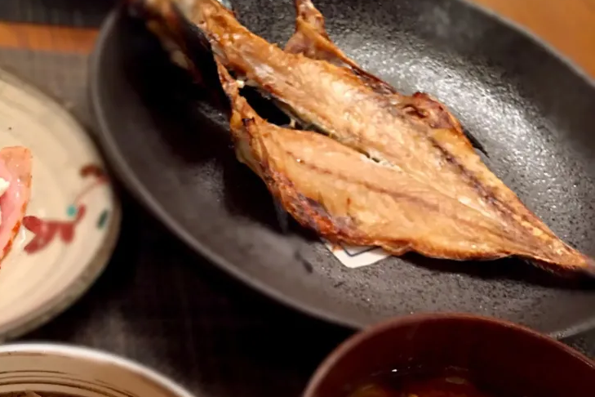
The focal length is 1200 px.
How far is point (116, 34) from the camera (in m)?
0.502
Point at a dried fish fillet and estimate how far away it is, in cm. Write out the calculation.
Pixel: (361, 194)
Edge pixels: (232, 132), (543, 260)
Apparent span = √((543 - 232)² + (260 - 132)²) = 336 px
Real span ≈ 13.8 cm
Distance from the camera = focal length · real span / apparent span = 1200 · 13.8 / 336 = 49.3 cm
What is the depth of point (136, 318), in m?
0.450
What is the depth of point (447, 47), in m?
0.579
